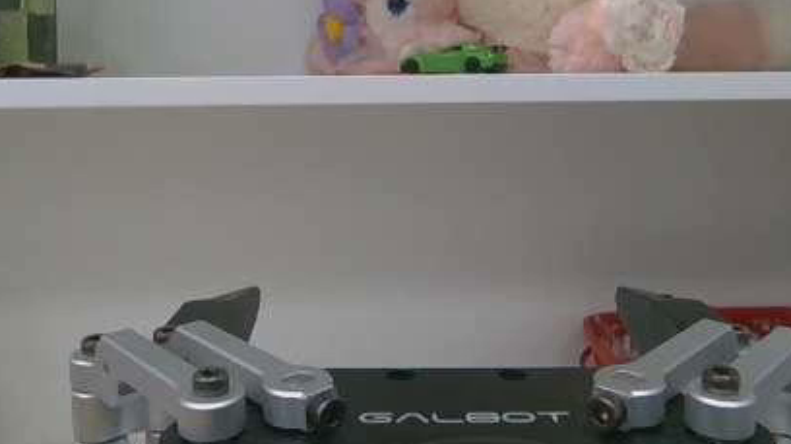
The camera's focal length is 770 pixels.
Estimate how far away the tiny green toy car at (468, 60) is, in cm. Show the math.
Actual size ≈ 7.5 cm
Edge pixels: (406, 60), (506, 60)
Size in pixels = 506 − 406 = 100 px
Depth = focal length × actual size ÷ size in pixels = 770 × 7.5 ÷ 100 = 57.8 cm
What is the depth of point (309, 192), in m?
0.725
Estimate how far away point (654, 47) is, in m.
0.517
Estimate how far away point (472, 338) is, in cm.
74.3
